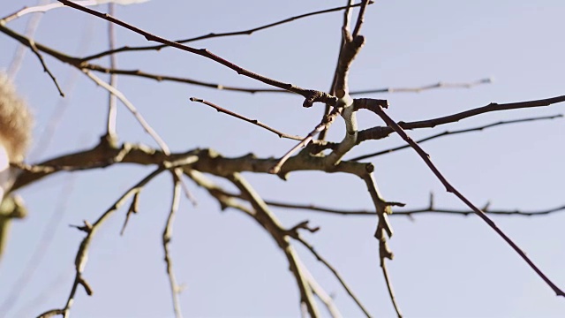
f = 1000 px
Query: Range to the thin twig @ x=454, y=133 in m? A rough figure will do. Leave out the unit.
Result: 1.4
